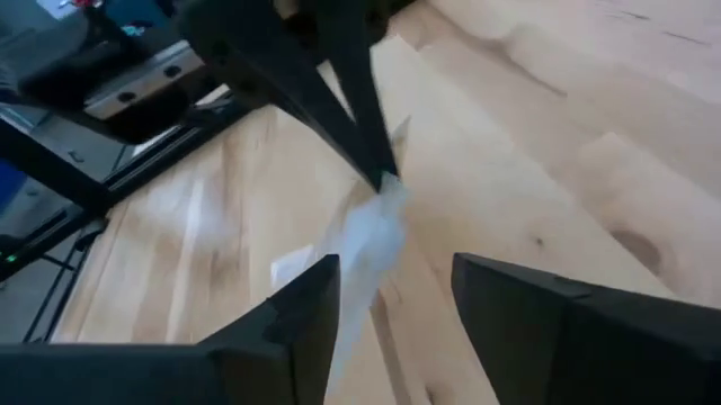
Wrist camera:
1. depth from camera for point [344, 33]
About 11.9 cm.
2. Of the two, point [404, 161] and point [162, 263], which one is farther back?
Point [162, 263].
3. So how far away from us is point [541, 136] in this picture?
About 23.6 cm.
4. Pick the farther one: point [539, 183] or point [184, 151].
Point [184, 151].
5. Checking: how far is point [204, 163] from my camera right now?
About 48.2 cm.
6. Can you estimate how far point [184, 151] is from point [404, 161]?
About 38.2 cm.
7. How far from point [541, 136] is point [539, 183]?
About 4.0 cm.
